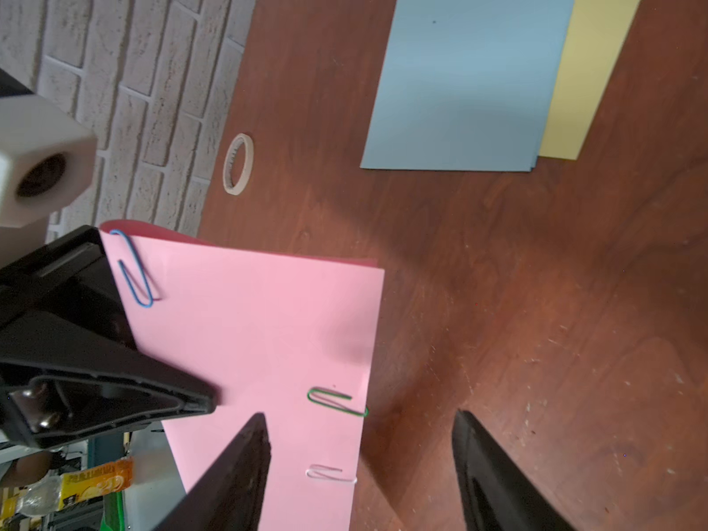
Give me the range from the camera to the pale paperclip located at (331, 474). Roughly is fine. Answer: About 0.17 meters
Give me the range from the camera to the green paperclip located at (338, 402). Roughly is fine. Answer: About 0.14 meters
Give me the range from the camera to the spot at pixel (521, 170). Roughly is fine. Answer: About 0.17 meters
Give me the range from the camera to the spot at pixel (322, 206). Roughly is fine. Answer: About 0.31 meters
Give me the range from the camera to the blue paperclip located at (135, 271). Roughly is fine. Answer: About 0.13 meters
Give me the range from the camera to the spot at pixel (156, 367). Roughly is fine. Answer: About 0.14 meters
